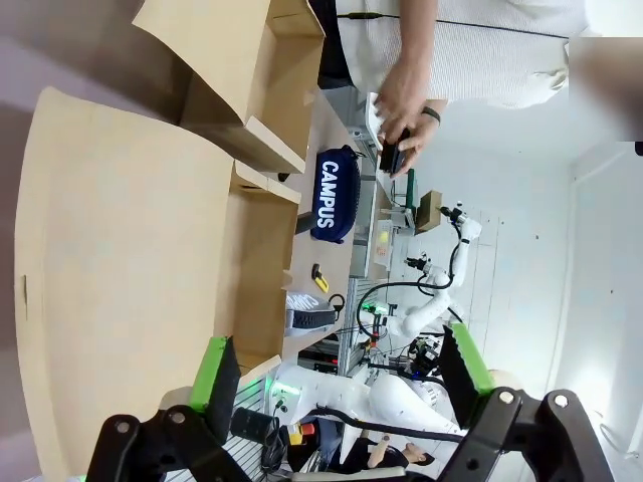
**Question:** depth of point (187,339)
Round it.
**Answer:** About 0.3 m from the camera.

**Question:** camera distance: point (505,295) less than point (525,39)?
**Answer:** no

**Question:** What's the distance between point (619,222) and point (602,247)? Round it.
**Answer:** About 0.3 m apart.

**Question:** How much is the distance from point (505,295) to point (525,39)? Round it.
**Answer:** Around 3.0 m.

